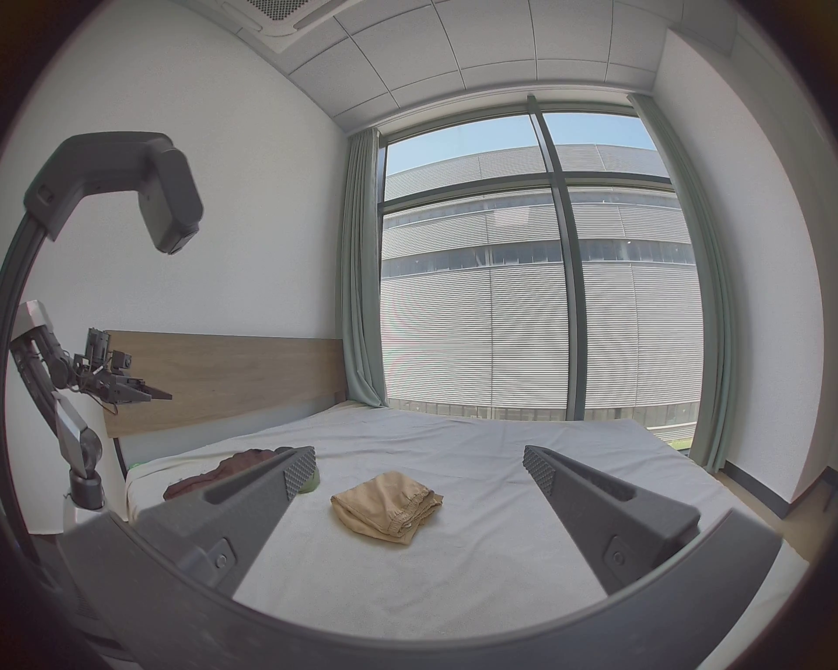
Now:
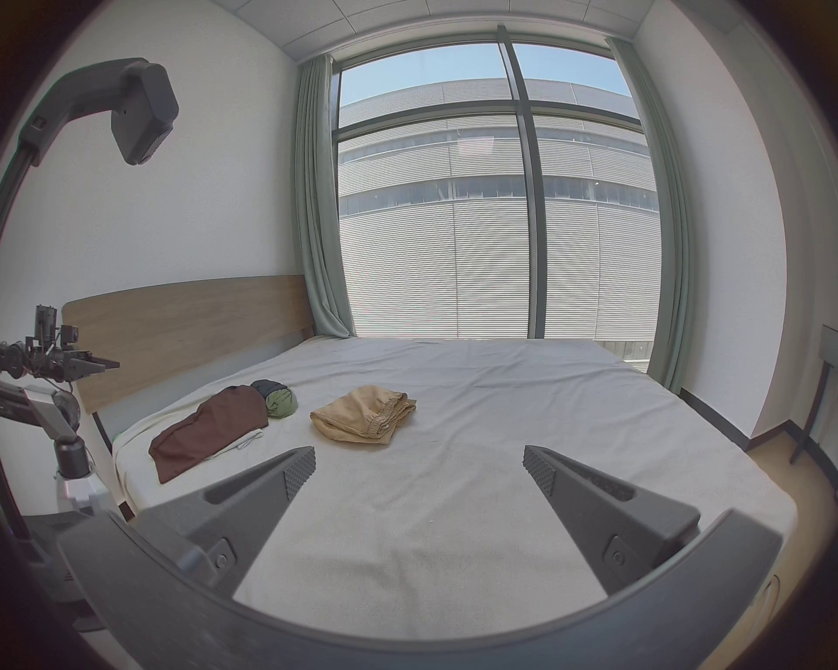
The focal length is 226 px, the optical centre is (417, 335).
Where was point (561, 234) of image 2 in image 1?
[597, 295]
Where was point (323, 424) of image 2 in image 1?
[343, 512]
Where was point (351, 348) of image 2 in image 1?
[381, 420]
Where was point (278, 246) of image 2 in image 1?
[318, 308]
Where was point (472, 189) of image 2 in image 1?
[509, 255]
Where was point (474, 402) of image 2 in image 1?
[506, 499]
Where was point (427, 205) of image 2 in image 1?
[465, 271]
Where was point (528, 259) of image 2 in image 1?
[566, 323]
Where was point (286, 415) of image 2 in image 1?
[306, 491]
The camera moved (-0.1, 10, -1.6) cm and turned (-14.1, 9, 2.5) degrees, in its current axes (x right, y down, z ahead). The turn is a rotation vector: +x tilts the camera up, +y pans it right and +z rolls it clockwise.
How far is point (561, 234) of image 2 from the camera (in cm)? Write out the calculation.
Same point in image 1: (597, 295)
Lens distortion: too large to triangulate
Estimated depth ≈ 122.1 cm
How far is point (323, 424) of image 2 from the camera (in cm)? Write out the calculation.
Same point in image 1: (343, 512)
Lens distortion: too large to triangulate
Estimated depth ≈ 55.7 cm
